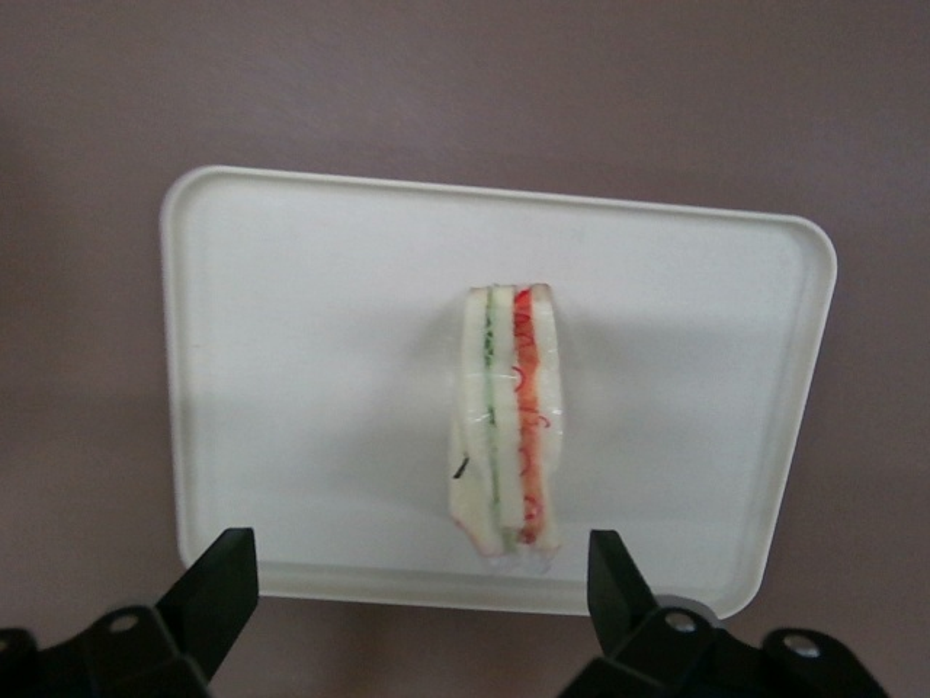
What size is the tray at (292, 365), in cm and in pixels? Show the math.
Real size ≈ 38.5 cm
Edge pixels: (168, 374), (798, 428)
Size in the image = √((798 − 168)² + (428 − 374)²) = 632 px
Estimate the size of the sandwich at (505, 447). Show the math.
Real size ≈ 13.7 cm
Edge pixels: (501, 557), (511, 287)
Size in the image = √((511 − 501)² + (557 − 287)²) = 270 px
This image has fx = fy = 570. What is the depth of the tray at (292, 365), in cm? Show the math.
Depth = focal length × real size ÷ size in the image = 570 × 38.5 ÷ 632 = 34.7 cm
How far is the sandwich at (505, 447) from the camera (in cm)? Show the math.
Depth = focal length × real size ÷ size in the image = 570 × 13.7 ÷ 270 = 28.9 cm
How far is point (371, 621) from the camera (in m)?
0.382
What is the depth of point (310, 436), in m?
0.346
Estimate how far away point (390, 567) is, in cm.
36.9
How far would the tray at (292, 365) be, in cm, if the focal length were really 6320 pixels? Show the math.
Depth = focal length × real size ÷ size in the image = 6320 × 38.5 ÷ 632 = 385.0 cm
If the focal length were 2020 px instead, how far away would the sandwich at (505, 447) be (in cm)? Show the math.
Depth = focal length × real size ÷ size in the image = 2020 × 13.7 ÷ 270 = 102.5 cm
